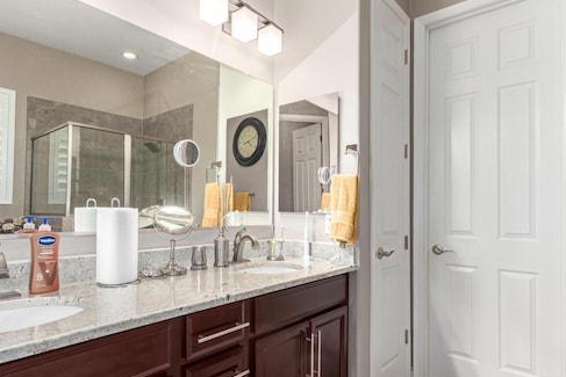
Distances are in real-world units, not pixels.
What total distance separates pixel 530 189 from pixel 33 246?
8.13ft

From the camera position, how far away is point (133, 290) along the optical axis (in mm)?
1154

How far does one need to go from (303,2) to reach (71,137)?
1.61 meters

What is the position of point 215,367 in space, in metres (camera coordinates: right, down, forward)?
(-0.22, 0.58, 1.09)

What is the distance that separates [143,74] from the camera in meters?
1.59

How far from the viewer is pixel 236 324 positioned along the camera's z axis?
118 centimetres

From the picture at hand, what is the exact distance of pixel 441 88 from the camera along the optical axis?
8.09ft

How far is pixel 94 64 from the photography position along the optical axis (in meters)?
1.42

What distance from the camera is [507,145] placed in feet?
7.30

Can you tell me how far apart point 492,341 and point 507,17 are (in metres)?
1.97

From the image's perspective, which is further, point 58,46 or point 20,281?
point 58,46

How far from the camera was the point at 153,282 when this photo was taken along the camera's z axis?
130 centimetres

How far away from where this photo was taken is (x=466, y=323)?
2252 millimetres

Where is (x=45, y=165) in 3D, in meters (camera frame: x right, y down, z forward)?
(-0.87, -0.08, 1.22)

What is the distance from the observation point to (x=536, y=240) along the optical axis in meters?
2.08

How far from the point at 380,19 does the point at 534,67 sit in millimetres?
924

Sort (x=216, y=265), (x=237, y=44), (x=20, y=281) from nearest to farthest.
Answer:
1. (x=20, y=281)
2. (x=216, y=265)
3. (x=237, y=44)

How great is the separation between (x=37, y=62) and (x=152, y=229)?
0.78 metres

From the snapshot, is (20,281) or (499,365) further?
(499,365)

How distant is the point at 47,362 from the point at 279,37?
2.04 metres

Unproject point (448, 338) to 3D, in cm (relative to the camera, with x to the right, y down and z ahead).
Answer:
(107, 99, 230)

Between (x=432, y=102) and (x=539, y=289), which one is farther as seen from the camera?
(x=432, y=102)

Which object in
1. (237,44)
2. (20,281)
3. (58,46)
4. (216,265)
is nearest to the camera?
(20,281)
